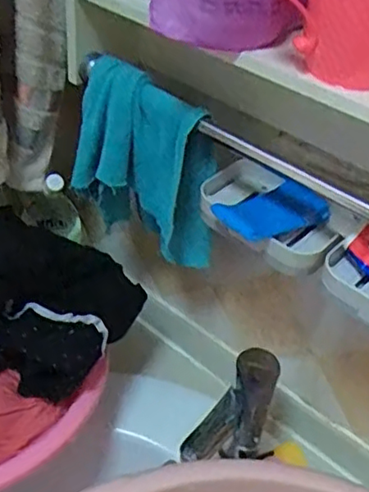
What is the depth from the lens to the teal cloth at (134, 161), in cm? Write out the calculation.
Edges: (90, 60), (206, 265)
Physical span parallel to the image plane ≈ 23.3 cm
Apparent span = √((206 − 90)² + (265 − 60)²) = 236 px
Focal length ≈ 620 px
Distance = focal length × physical span ÷ apparent span = 620 × 23.3 ÷ 236 = 61.2 cm
